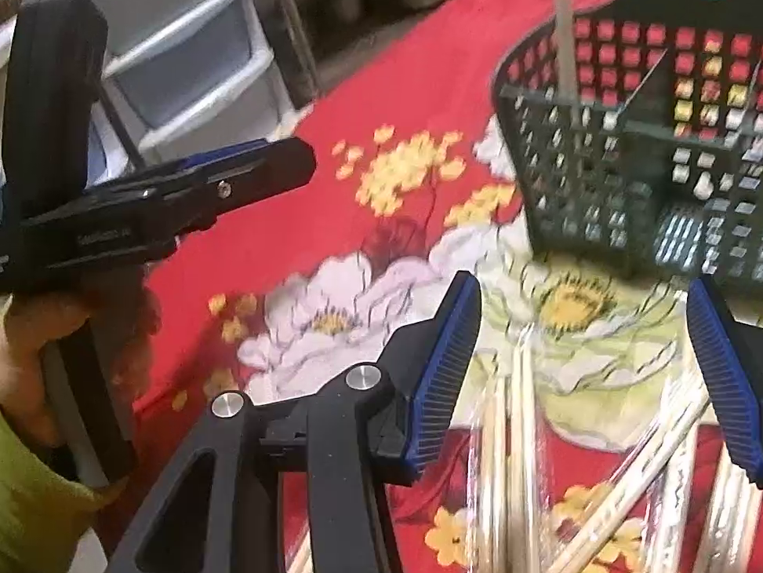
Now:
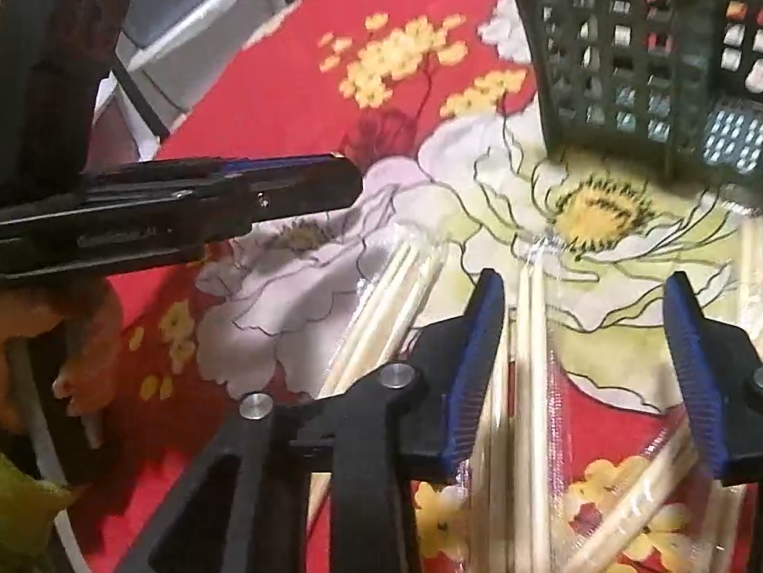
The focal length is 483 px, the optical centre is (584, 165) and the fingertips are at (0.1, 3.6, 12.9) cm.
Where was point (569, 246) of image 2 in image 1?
[551, 330]
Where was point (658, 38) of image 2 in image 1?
[612, 172]
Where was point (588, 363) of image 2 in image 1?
[566, 415]
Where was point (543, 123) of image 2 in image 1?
[528, 233]
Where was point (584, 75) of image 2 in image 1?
[559, 198]
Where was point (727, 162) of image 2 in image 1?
[674, 261]
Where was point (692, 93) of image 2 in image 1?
[641, 211]
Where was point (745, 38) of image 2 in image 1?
[691, 156]
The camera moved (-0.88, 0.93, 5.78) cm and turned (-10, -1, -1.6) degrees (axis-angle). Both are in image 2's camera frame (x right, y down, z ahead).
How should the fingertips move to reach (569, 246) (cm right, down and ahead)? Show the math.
Same point in image 1: (551, 330)
Lens distortion: too large to triangulate
Depth by eye ≈ 18.9 cm
Right of the camera = (x - centre x) · depth / focal length = (569 - 584) · 18.9 / 483 = -0.6 cm
Down from the camera = (y - centre y) · depth / focal length = (246 - 165) · 18.9 / 483 = 3.2 cm
From the fingertips = (right, down, depth) - fingertips = (-0.6, 3.2, 18.9) - (0.1, 3.6, 12.9) = (-0.7, -0.4, 6.0) cm
If I closed now, would that point be between the fingertips? no
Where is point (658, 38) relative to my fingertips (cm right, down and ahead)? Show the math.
Same point in image 1: (612, 172)
Lens distortion: too large to triangulate
Depth by eye ≈ 17.1 cm
Right of the camera ≈ 2.7 cm
Down from the camera ≈ -4.7 cm
From the fingertips = (right, down, depth) - fingertips = (2.7, -4.7, 17.1) - (0.1, 3.6, 12.9) = (2.6, -8.3, 4.2) cm
If I closed now, would that point be between the fingertips? no
